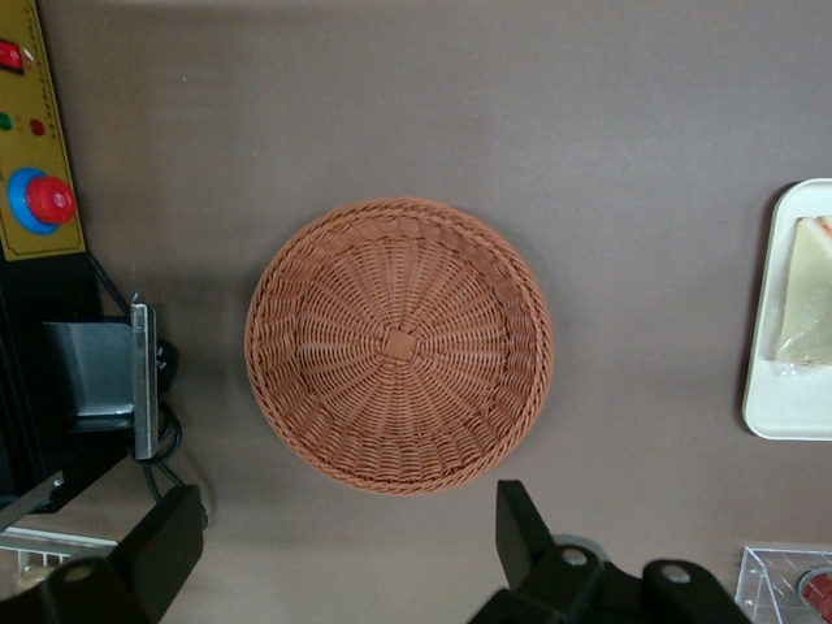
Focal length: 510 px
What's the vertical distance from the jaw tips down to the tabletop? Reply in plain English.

I'd estimate 36.4 cm.

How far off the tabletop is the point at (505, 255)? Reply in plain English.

Its height is 5.6 cm.

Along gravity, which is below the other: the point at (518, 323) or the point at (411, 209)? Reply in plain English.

The point at (518, 323) is lower.

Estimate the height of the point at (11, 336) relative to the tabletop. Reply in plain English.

It's 12.5 cm up.

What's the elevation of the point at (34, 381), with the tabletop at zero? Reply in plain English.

It's 11.1 cm up.

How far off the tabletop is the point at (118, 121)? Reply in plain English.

Its height is 0.0 cm.

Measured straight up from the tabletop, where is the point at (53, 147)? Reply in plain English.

It's 3.4 cm up.

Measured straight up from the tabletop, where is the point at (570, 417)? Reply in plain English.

It's 0.0 cm up.

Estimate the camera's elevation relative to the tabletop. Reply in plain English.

It's 51.1 cm up.

